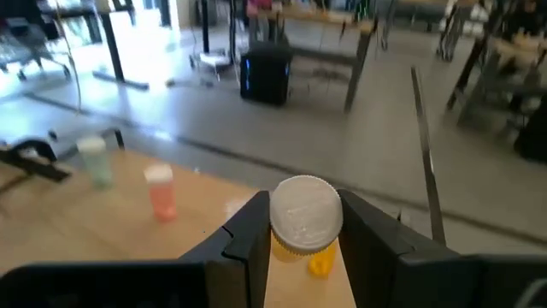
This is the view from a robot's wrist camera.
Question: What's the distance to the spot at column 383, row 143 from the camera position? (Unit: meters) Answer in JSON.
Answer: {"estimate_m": 2.5}

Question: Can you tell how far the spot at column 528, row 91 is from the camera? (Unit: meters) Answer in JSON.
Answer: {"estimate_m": 2.4}

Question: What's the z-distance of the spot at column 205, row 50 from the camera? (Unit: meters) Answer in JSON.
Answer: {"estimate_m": 3.8}

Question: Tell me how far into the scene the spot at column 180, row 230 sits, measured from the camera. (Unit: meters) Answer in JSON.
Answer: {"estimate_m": 0.3}

